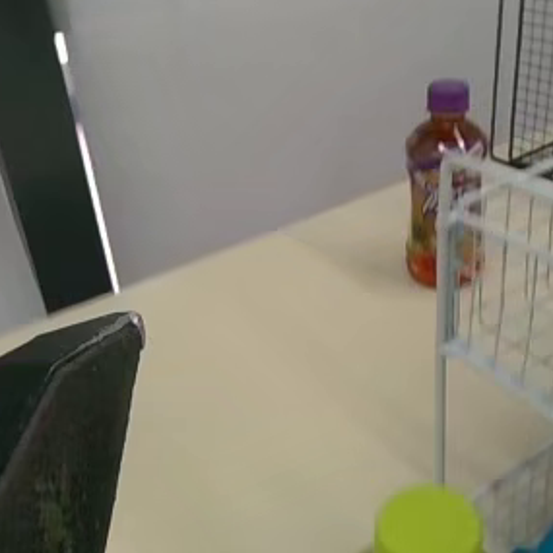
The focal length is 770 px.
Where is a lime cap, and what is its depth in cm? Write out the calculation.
Position in the image: (427, 532)
Edge pixels: (373, 547), (482, 547)
Span in pixels = 482 - 373 = 109 px
True span ≈ 2.7 cm
Distance = focal length · true span / span in pixels = 770 · 2.7 / 109 = 19.1 cm
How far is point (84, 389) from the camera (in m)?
0.08
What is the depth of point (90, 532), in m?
0.08
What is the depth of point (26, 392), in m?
0.07
